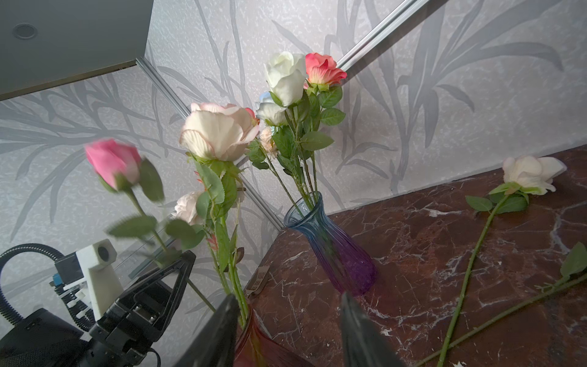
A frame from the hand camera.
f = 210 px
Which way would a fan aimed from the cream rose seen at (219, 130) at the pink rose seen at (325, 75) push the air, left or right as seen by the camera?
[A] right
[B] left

A

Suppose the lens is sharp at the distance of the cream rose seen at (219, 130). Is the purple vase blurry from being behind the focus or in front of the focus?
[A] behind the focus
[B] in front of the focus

A

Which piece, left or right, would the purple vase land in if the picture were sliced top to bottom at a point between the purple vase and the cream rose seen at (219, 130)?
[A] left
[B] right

B

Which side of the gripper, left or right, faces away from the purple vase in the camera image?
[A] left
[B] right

A

